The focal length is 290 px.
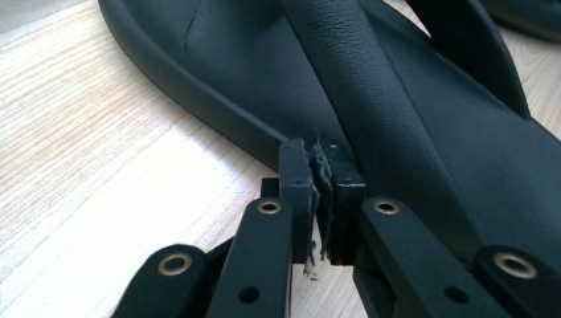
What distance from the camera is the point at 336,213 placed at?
79 millimetres

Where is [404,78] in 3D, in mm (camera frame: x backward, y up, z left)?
(-136, 38, -59)

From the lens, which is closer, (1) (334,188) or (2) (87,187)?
(1) (334,188)

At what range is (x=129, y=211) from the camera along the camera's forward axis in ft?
0.372

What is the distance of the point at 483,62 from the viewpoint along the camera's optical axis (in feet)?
0.441

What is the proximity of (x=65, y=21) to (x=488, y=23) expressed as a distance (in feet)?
0.633

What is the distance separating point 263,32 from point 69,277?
4.97 inches

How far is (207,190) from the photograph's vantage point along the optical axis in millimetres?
123

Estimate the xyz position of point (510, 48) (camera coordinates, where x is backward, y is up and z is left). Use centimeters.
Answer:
(-19.8, 7.7, -15.9)

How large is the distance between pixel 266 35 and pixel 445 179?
97 mm

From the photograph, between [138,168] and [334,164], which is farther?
[138,168]

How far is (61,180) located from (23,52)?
0.209 ft

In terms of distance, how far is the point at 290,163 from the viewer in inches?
3.34

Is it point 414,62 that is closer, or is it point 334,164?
point 334,164

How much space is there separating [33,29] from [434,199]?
18.0 centimetres

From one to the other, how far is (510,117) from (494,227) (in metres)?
0.070

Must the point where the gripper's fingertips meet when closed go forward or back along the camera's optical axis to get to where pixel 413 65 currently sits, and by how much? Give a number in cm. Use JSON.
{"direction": "forward", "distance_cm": 2.8}

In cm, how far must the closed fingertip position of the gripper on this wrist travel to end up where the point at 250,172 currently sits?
3.0

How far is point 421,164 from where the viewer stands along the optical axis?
0.098 meters

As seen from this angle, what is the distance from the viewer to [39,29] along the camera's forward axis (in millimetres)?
131

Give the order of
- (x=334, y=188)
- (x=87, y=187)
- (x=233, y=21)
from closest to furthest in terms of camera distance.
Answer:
(x=334, y=188), (x=87, y=187), (x=233, y=21)

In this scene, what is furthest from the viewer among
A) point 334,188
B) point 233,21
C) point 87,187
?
point 233,21

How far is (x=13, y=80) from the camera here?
0.398 feet

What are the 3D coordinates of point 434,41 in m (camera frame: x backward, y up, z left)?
(-0.141, 0.058, -0.076)

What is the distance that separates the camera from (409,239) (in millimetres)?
63

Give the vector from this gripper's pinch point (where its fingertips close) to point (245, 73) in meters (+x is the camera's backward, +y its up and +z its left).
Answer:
(-0.012, 0.039, 0.025)

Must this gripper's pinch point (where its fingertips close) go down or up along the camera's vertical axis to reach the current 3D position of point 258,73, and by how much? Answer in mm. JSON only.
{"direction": "up", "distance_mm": 39}
